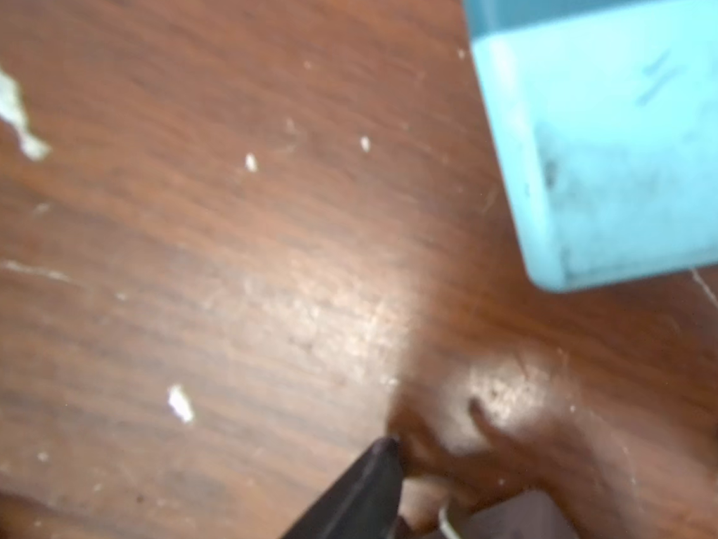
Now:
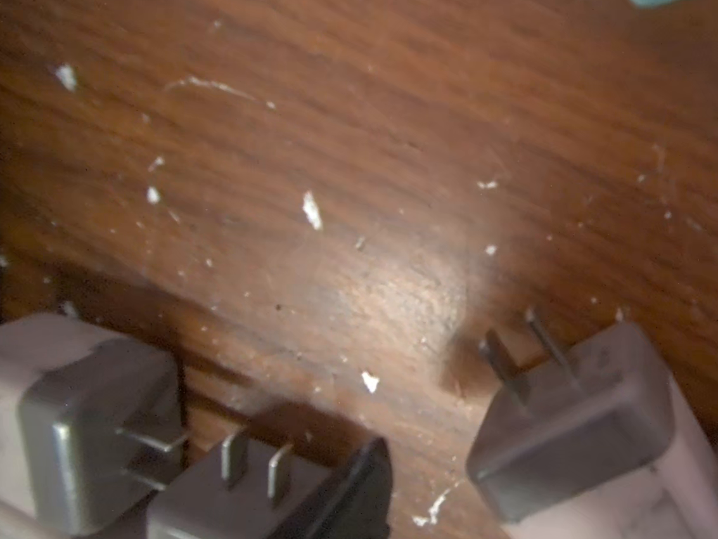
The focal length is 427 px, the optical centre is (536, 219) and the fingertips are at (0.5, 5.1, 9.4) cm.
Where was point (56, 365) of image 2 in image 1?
out of view
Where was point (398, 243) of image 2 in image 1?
[290, 435]
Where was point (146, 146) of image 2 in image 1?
out of view
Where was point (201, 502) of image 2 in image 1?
out of view
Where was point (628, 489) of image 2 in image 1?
out of view
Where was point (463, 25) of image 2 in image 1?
[359, 233]
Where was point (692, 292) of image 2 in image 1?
[594, 472]
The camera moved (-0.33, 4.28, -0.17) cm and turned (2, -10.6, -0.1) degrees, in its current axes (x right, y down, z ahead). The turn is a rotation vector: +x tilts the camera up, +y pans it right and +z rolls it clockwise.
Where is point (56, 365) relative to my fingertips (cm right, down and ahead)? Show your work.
Same point in image 1: out of view, so can't triangulate
Depth by eye ≈ 10.8 cm
Right of the camera ≈ -12.2 cm
Down from the camera ≈ 3.4 cm
From the fingertips = (right, down, depth) - fingertips = (-12.2, 3.4, 10.8) - (0.5, 5.1, 9.4) = (-12.7, -1.7, 1.4) cm
Between the fingers? no
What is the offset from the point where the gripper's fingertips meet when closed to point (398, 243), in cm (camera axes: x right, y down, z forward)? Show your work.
Same point in image 1: (290, 435)
Lens distortion: small
With the camera's turn undone = (290, 435) rotated by (-2, 10.6, 0.1) degrees = (383, 435)
Parallax in y = 435 - 243 = 192 px
Pixels from centre = 435 - 219 = 216 px
Depth = (focal length * move down - pixels from centre * move ahead) / parallax = (427 * 4.28 - 216 * (-0.17)) / 192 = (1827.56 - (-36.72)) / 192 = 1864.28 / 192 = 9.7 cm
Right of the camera = (x - centre x) * depth / focal length = (398 - 536) * 9.7 / 427 = -3.1 cm
Down from the camera = (y - centre y) * depth / focal length = (243 - 219) * 9.7 / 427 = 0.5 cm
From the fingertips = (right, down, depth) - fingertips = (-3.1, 0.5, 9.7) - (0.5, 5.1, 9.4) = (-3.6, -4.6, 0.3) cm
Between the fingers? no
